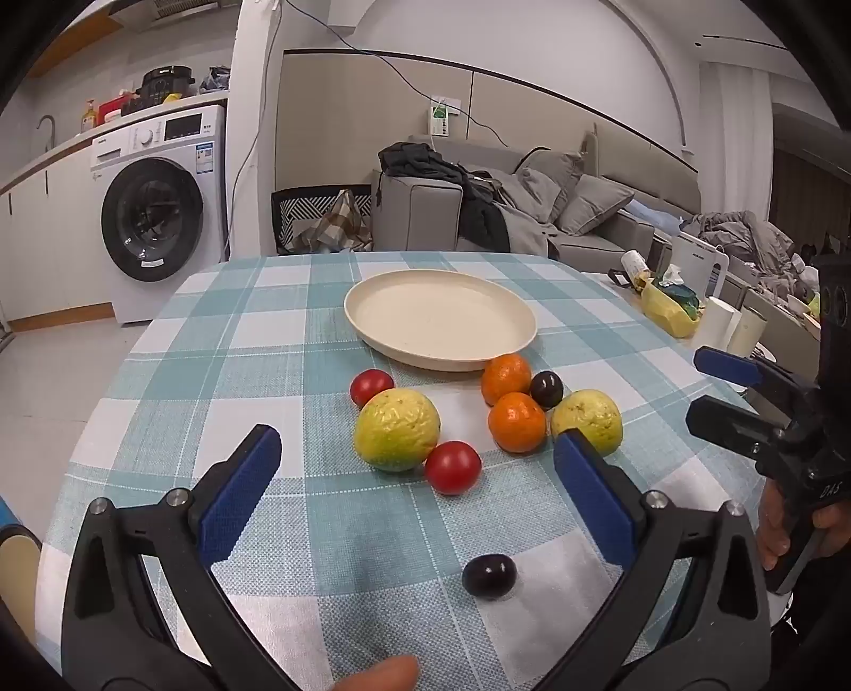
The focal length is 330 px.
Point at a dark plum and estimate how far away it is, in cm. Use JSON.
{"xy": [489, 575], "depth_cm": 11.3}
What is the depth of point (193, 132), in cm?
76.6
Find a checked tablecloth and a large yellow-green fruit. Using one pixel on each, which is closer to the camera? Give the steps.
Checked tablecloth: at (239, 328), depth ≈ 30.6 cm
Large yellow-green fruit: at (396, 429), depth ≈ 16.6 cm
Compare the depths: 16.6 < 30.6
Answer: large yellow-green fruit
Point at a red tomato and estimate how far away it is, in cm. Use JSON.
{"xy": [452, 466], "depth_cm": 16.4}
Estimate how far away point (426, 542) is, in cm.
14.7
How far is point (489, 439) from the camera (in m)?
0.214
